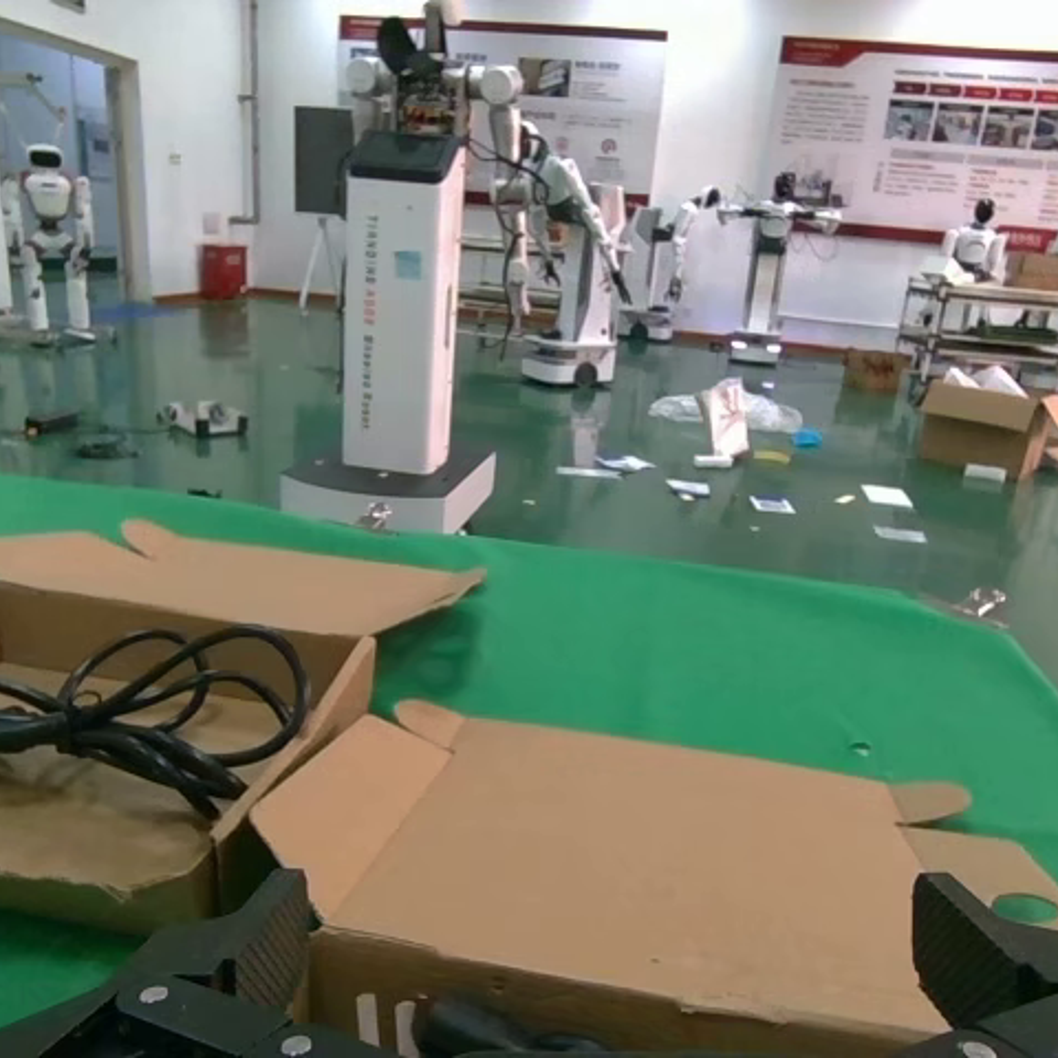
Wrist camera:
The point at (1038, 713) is zero inches above the table.
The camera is eleven inches above the table.
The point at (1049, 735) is zero inches above the table.
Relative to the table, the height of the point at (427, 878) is two inches.
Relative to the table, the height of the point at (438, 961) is two inches.
